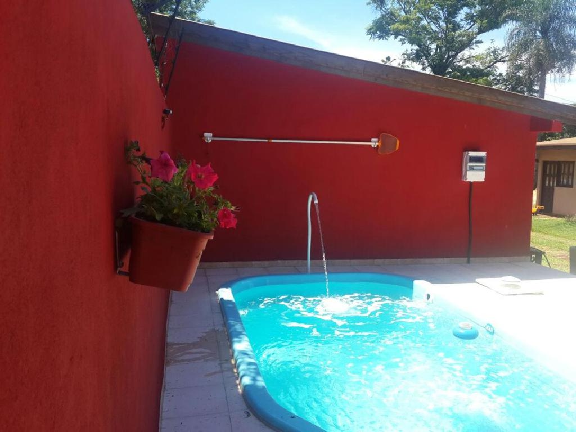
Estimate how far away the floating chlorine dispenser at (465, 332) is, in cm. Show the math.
Edges: (452, 331), (478, 331)
True span ≈ 24.6 cm
Span in pixels = 478 − 452 = 26 px
Focal length ≈ 490 px
Depth = focal length × true span ÷ span in pixels = 490 × 24.6 ÷ 26 = 463.6 cm
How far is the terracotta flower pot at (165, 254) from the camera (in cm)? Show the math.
Edges: (130, 219), (213, 236)
True span ≈ 27.2 cm
Span in pixels = √((213 − 130)² + (236 − 219)²) = 85 px
Depth = focal length × true span ÷ span in pixels = 490 × 27.2 ÷ 85 = 156.8 cm
